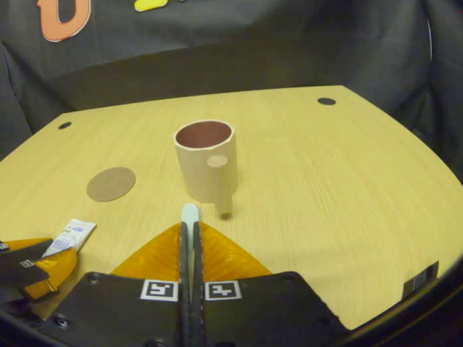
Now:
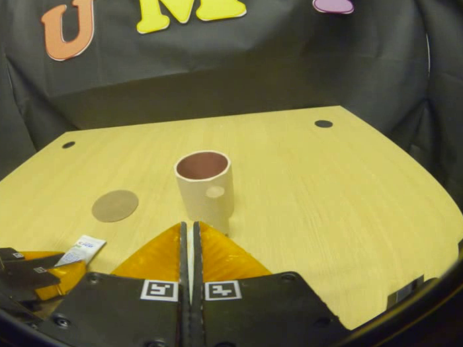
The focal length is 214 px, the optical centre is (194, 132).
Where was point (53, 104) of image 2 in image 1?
[49, 86]
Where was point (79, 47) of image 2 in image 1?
[75, 28]
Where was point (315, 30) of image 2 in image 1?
[316, 9]
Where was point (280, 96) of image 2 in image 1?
[282, 73]
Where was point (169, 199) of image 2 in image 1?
[168, 176]
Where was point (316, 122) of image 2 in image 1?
[319, 99]
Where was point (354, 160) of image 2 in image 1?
[360, 137]
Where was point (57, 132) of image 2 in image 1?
[53, 115]
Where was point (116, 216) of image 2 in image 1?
[112, 195]
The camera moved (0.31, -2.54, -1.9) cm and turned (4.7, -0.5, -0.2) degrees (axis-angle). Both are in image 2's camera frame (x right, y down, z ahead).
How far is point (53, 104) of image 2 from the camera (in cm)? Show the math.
Match in image 1: (49, 86)
Lens distortion: too large to triangulate
Estimated depth ≈ 79.9 cm
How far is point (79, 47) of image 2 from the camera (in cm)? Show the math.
Match in image 1: (75, 28)
Lens distortion: too large to triangulate
Estimated depth ≈ 70.7 cm
